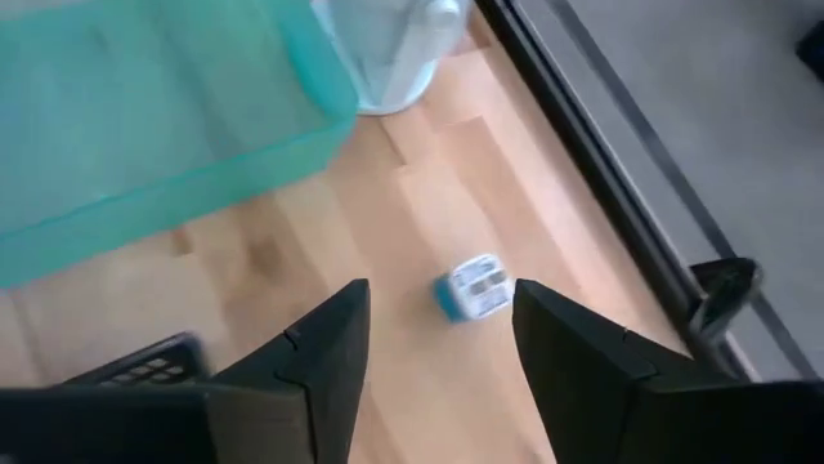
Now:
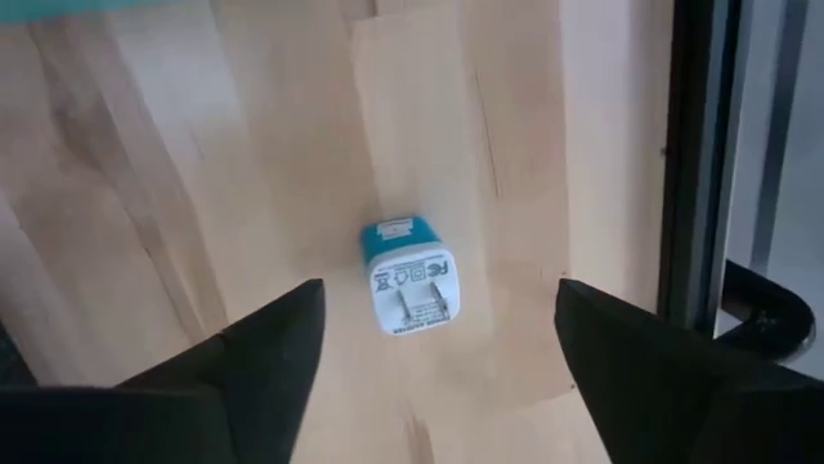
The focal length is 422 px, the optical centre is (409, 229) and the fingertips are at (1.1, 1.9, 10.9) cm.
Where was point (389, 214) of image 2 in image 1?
[450, 269]
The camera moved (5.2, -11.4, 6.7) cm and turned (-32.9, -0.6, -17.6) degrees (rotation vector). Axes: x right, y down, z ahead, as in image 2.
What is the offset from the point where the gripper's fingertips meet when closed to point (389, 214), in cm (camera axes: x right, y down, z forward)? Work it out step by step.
In image 1: (450, 269)
Lens distortion: small
Without the rotation = (450, 269) rotated by (32.9, 0.6, 17.6) degrees = (484, 27)
Shift in y = 27 − 214 = -187 px
Pixels from centre = 27 − 229 = -202 px
Depth = (focal length × move down − pixels from centre × move ahead) ÷ shift = (422 × (-11.4) − (-202) × 6.7) ÷ (-187) = (-4810.8 − (-1353.4)) ÷ (-187) = -3457.4 ÷ (-187) = 18.5 cm
Right of the camera = (x − centre x) × depth ÷ focal length = (389 − 409) × 18.5 ÷ 422 = -0.9 cm
Down from the camera = (y − centre y) × depth ÷ focal length = (214 − 229) × 18.5 ÷ 422 = -0.7 cm
From the fingertips = (right, down, depth) − fingertips = (-0.9, -0.7, 18.5) − (1.1, 1.9, 10.9) = (-2.0, -2.6, 7.6) cm
Would closing now pinch that exact spot? no
